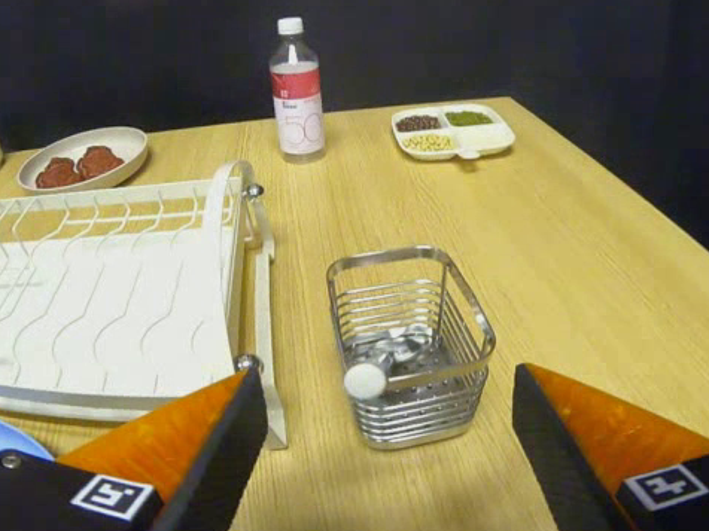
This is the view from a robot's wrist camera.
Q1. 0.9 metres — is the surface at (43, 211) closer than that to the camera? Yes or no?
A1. yes

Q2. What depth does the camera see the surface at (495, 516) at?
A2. 0.22 metres

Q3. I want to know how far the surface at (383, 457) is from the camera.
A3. 0.26 metres

